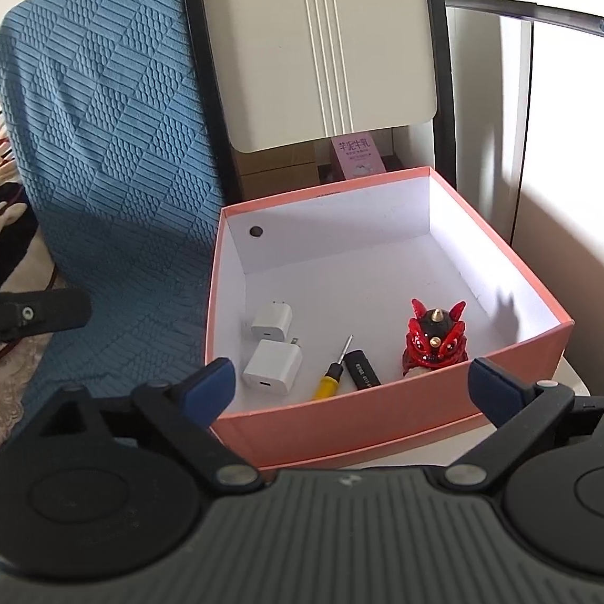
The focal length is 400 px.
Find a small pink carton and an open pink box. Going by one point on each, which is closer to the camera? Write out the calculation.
Small pink carton: pixel (354, 157), depth ≈ 125.5 cm
Open pink box: pixel (388, 420), depth ≈ 26.8 cm
Comparison: 26.8 < 125.5
Closer to the camera: open pink box
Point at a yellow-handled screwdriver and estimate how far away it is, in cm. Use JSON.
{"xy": [331, 376], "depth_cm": 37.7}
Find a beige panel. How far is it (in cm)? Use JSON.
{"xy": [315, 50], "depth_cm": 41.6}
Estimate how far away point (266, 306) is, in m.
0.439
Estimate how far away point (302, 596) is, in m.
0.034
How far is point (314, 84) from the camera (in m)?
0.439
